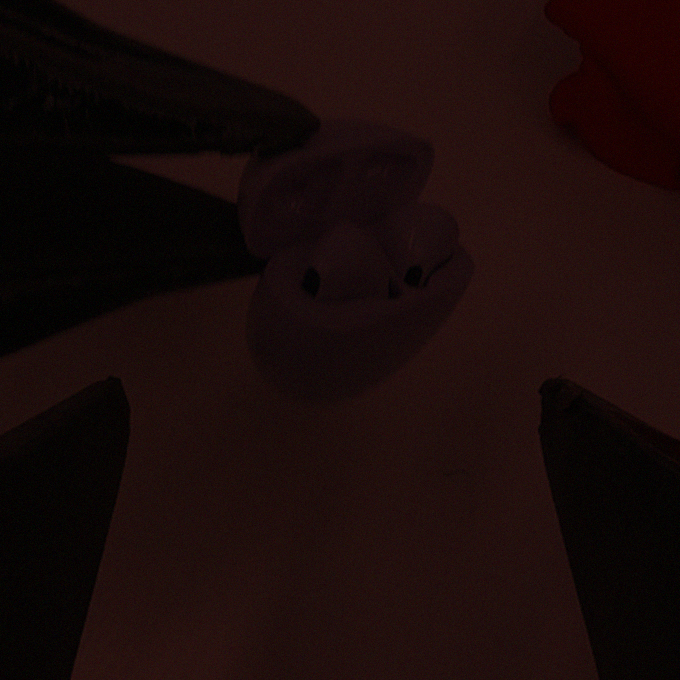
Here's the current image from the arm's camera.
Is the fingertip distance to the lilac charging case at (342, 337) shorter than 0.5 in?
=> No.
